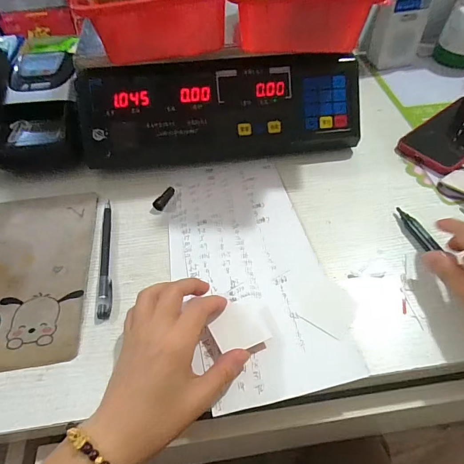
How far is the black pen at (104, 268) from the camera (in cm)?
37.8
